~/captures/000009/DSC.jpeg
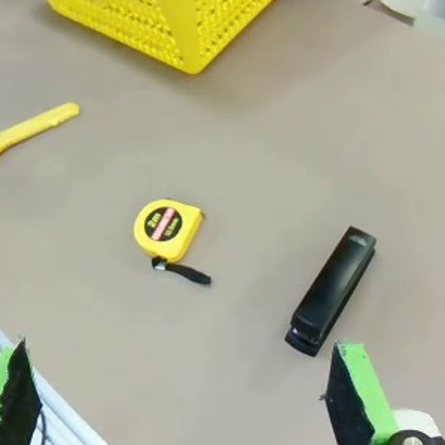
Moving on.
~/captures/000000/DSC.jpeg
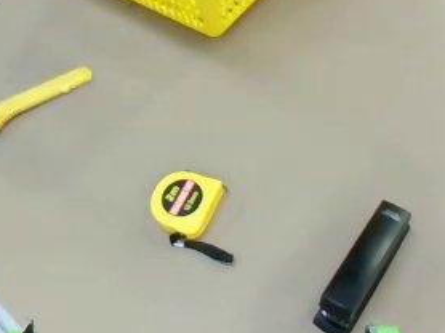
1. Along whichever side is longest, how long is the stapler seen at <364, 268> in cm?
11.9
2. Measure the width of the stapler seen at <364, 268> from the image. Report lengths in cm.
3.4
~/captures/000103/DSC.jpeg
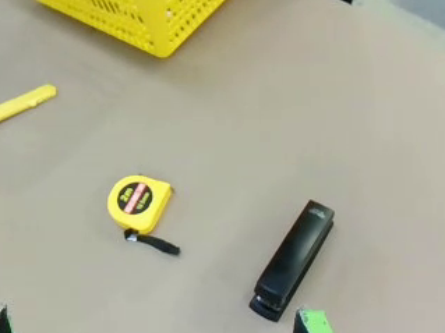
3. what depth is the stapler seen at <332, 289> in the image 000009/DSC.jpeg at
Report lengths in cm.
44.3
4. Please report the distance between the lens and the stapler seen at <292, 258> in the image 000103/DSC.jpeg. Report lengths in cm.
44.4
